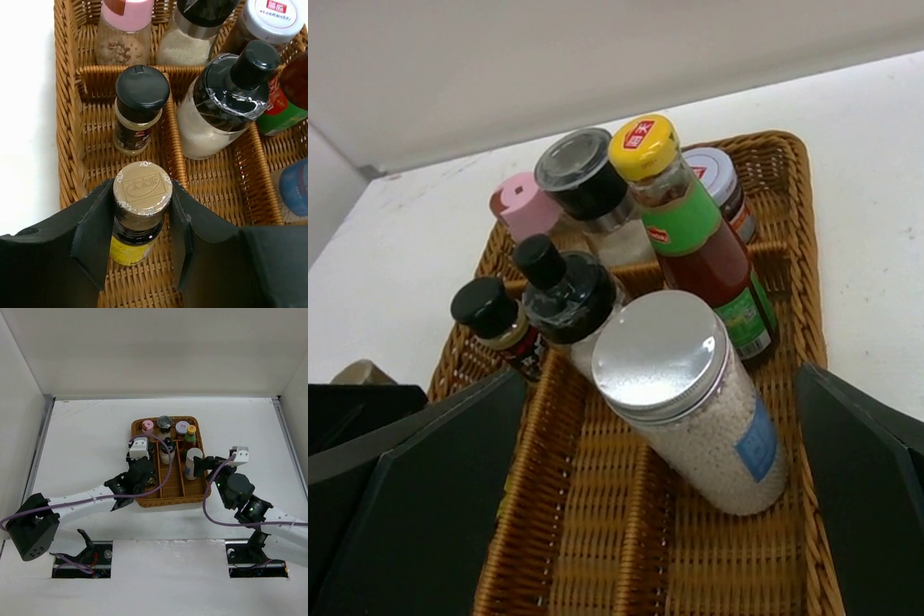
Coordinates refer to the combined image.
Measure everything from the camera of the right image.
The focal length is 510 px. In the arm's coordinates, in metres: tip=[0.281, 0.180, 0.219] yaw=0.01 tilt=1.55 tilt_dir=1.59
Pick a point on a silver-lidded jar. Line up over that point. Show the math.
Silver-lidded jar: at (660, 356)
Spot straight below the gripper: (787, 540)
Error right in the picture ≈ -0.017 m
Error up in the picture ≈ 0.037 m
Picture right, in the arm's axes = (cos(yaw), sin(yaw)) = (cos(0.01), sin(0.01)) = (1.000, 0.010)
Picture up, in the arm's axes = (-sin(yaw), cos(yaw)) = (-0.010, 1.000)
Move = error right × picture right + error up × picture up = -0.017 × (1.000, 0.010) + 0.037 × (-0.010, 1.000) = (-0.017, 0.037) m
New position = tip + move = (0.281, 0.180) + (-0.017, 0.037) = (0.264, 0.217) m
Length of the move = √((-0.017)² + 0.037²) = 0.041 m
Lined up to begin with (within 0.02 m)? 0.041 ≥ 0.02, so no
